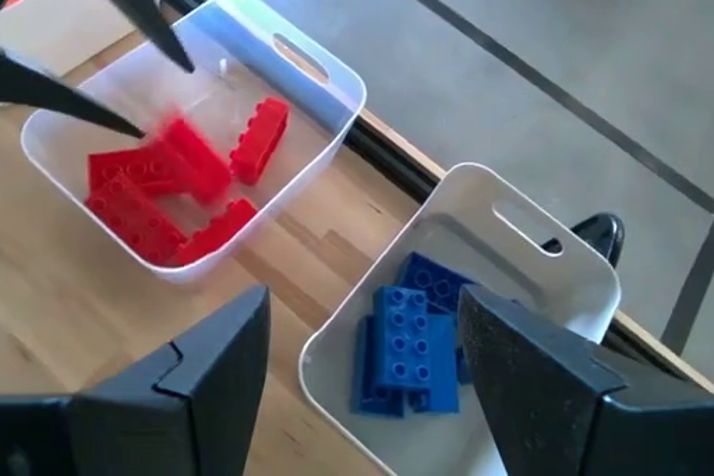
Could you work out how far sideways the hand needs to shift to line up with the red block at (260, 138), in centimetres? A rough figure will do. left: 6
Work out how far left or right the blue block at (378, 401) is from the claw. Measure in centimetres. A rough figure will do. right: 2
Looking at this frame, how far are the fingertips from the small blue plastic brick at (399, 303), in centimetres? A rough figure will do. 20
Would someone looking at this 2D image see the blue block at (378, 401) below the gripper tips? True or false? true
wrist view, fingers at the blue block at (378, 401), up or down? down
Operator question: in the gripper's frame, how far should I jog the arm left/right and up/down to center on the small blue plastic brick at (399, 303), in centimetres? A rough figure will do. right: 4; down: 10
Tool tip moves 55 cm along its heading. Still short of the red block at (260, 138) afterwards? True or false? false
